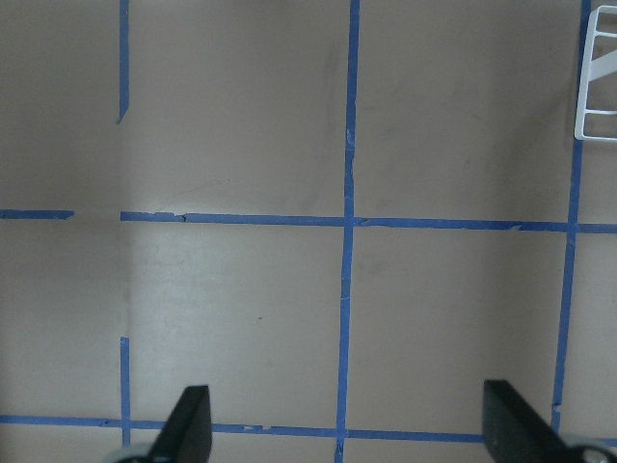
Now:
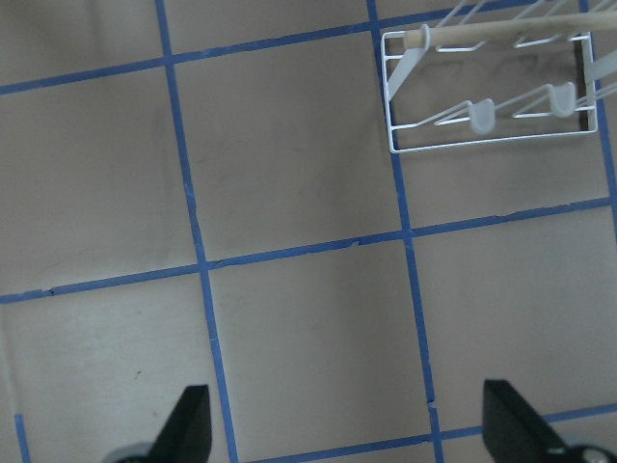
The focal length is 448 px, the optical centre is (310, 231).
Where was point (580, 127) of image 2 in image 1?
out of view
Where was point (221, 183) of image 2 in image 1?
[386, 136]
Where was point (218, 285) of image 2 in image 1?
[360, 244]
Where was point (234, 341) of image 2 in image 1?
[365, 305]
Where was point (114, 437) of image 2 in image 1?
[220, 379]
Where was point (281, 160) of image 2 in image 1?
[456, 123]
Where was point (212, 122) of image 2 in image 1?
[390, 68]
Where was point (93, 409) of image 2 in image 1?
[205, 347]
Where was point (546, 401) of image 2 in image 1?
out of view
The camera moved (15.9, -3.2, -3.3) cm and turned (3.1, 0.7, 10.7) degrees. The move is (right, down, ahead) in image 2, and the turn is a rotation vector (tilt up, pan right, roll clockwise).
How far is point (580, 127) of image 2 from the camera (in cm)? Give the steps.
Match in image 1: out of view, so can't triangulate
Depth by eye ≈ 50.8 cm
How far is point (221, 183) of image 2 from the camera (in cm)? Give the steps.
Match in image 1: (386, 136)
Lens distortion: small
Corrected for the turn = (386, 136) rotated by (-3.1, -0.7, -10.7) degrees = (363, 149)
Disparity in x = 363 − 221 = 142 px
Pixels from centre = 363 − 310 = 53 px
Depth = (focal length × move right − pixels from centre × move ahead) / disparity = (448 × 15.9 − 53 × (-3.3)) / 142 = (7123.2 − (-174.9)) / 142 = 7298.1 / 142 = 51.4 cm
